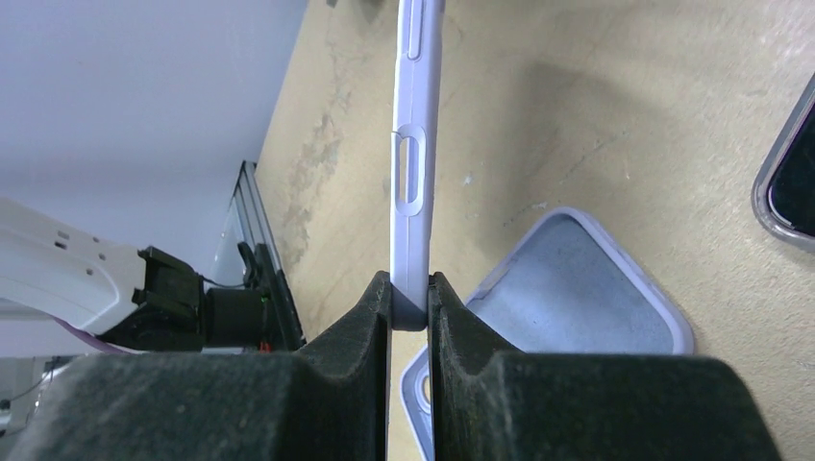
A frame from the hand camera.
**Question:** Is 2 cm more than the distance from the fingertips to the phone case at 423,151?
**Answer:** No

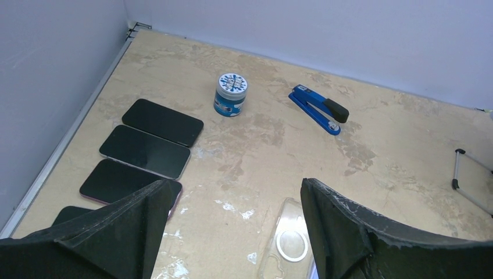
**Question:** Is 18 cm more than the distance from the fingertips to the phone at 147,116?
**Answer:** No

